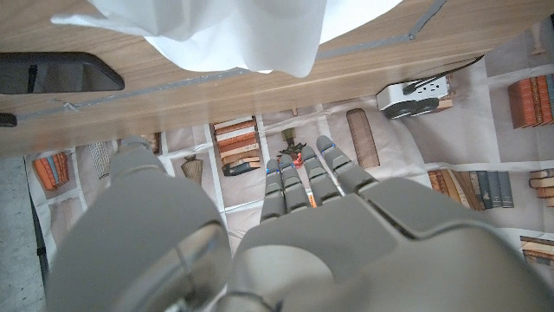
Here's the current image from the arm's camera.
Checking the spot at pixel (408, 59) against the spot at pixel (492, 133), the one with less depth is the spot at pixel (408, 59).
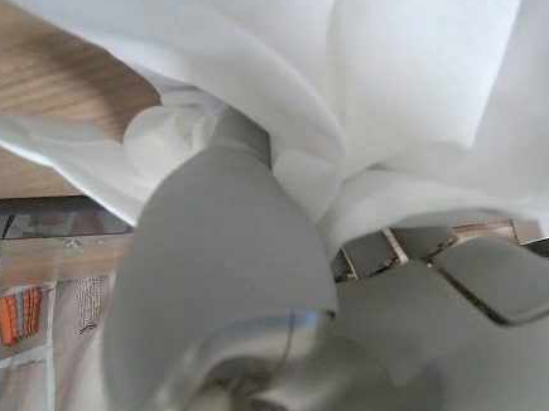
Checking the spot at pixel (44, 230) against the spot at pixel (70, 72), the one with less depth is the spot at pixel (70, 72).
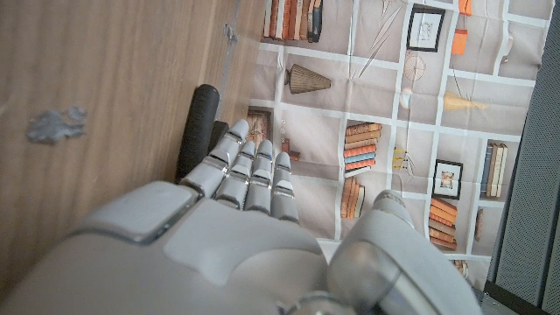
Checking the spot at pixel (483, 70) against the spot at pixel (140, 103), the one with less depth is the spot at pixel (140, 103).
